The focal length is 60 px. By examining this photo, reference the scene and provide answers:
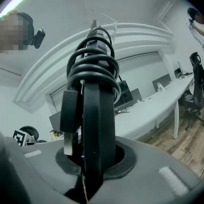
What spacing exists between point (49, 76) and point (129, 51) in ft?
6.04

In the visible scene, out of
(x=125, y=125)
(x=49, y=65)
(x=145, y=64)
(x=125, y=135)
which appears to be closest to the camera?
(x=125, y=135)

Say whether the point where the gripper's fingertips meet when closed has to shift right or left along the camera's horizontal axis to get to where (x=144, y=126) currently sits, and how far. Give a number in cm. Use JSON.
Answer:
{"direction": "right", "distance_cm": 39.4}

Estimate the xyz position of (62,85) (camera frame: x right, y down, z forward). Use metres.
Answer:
(-0.944, -0.391, 1.247)

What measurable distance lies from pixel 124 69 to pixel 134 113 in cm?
107.6

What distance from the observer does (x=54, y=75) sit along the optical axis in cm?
99.3

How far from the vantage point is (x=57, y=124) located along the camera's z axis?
951mm

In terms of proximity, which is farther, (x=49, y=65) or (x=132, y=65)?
(x=132, y=65)

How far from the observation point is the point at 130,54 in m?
1.22

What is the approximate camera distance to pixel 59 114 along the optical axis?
94.8 cm

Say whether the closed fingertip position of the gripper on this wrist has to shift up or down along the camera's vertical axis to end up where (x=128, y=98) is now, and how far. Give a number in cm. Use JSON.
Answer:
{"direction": "up", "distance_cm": 11.3}

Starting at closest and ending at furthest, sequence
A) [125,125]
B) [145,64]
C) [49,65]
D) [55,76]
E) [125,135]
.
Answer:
[125,135], [125,125], [49,65], [55,76], [145,64]

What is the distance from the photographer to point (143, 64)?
4.241 feet

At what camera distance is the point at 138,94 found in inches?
40.66

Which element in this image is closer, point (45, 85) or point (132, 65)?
point (45, 85)

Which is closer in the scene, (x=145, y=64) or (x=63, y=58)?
(x=63, y=58)

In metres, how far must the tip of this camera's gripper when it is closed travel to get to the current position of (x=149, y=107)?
0.87

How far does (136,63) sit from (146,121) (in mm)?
1506

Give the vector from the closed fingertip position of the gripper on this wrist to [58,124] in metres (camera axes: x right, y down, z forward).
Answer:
(-0.807, 0.371, 0.845)

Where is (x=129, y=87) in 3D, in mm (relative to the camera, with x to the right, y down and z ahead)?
(643, -336, 1320)

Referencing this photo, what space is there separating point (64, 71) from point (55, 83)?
13.67 inches

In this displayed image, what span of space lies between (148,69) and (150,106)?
125.0 centimetres

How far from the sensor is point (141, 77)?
1.30 metres

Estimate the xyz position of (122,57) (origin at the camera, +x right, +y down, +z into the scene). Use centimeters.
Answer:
(50.6, -106.6, 123.3)

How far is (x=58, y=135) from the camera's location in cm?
96.8

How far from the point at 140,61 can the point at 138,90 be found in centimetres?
97.6

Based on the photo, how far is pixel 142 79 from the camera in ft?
4.28
